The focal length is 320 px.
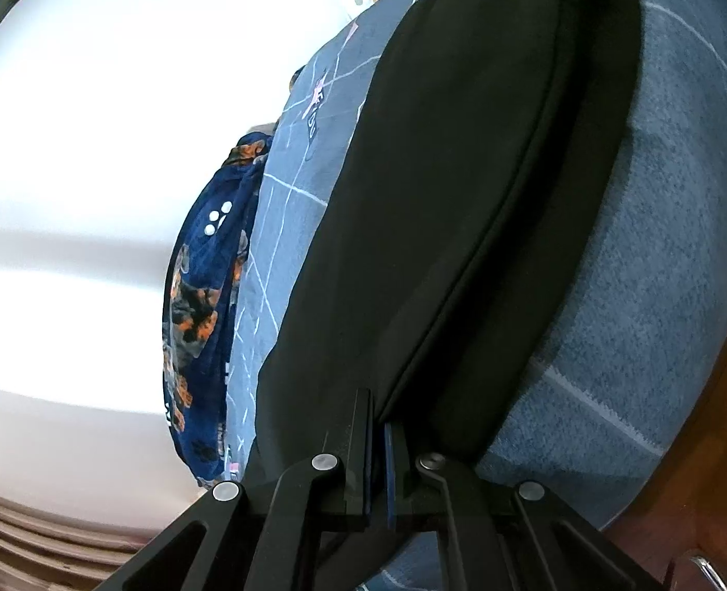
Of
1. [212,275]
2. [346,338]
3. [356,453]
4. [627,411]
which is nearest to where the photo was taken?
[627,411]

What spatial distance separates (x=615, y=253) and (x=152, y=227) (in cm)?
75.7

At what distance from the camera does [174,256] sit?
588mm

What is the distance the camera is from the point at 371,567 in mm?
111

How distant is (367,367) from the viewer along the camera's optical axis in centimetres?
13.0

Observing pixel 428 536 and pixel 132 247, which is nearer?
pixel 428 536

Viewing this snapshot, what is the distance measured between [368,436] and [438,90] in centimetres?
13.2

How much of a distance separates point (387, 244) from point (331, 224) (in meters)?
0.052

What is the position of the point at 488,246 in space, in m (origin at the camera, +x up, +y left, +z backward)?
(0.014, -0.035, -0.085)

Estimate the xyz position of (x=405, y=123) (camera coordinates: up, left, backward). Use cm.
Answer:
(7.5, -1.8, -12.4)

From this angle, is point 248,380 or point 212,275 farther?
point 212,275

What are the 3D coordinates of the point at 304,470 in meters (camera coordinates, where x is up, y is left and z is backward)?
(-0.045, 0.016, -0.072)

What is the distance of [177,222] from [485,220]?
69.7 centimetres

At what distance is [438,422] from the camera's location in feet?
0.319

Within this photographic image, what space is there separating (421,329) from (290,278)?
0.633ft

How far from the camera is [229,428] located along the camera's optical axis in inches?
21.16

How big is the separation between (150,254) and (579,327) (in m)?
0.764

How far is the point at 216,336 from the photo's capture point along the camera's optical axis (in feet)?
1.747

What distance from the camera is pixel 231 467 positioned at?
51.2 cm

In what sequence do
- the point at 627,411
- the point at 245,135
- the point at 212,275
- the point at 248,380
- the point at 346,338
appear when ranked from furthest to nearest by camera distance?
1. the point at 245,135
2. the point at 212,275
3. the point at 248,380
4. the point at 346,338
5. the point at 627,411

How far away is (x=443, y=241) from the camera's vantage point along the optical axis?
0.103 metres

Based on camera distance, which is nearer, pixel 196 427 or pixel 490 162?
pixel 490 162

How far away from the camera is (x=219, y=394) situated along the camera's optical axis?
565mm
